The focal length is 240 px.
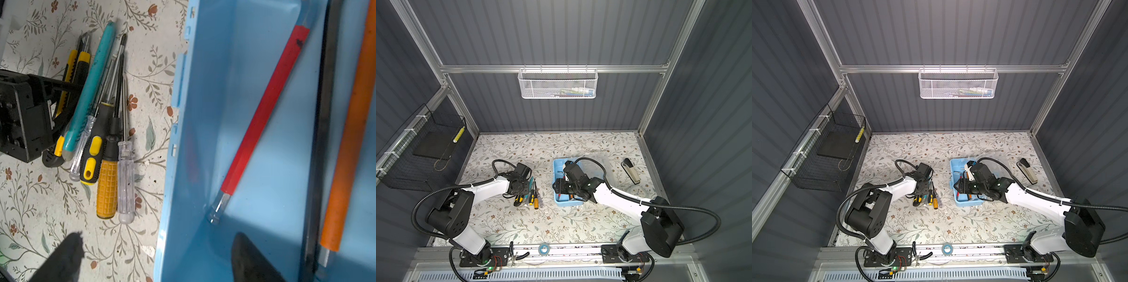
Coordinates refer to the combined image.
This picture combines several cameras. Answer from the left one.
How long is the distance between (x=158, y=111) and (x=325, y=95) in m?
0.138

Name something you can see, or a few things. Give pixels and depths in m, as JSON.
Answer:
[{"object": "tool kit", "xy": [234, 50], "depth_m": 0.198}]

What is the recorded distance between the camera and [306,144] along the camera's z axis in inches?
7.16

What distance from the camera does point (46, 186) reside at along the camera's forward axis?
30.9 cm

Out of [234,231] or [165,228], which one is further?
[234,231]

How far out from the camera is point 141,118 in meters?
0.243

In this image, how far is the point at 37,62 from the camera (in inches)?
12.46

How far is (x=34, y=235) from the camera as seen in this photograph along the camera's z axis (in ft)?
1.048

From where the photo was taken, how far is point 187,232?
177mm

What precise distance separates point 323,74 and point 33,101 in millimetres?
231

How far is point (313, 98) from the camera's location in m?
0.179

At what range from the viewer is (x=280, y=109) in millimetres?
187

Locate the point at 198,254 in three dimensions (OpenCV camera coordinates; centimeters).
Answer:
(0.5, 7.8, 19.2)

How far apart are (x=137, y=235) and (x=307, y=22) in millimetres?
229

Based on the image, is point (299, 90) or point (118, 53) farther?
point (118, 53)

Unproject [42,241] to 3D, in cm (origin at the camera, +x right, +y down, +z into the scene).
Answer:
(-19.5, 12.4, 31.2)

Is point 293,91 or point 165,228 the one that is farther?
point 293,91

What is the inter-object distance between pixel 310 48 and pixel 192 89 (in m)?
0.096
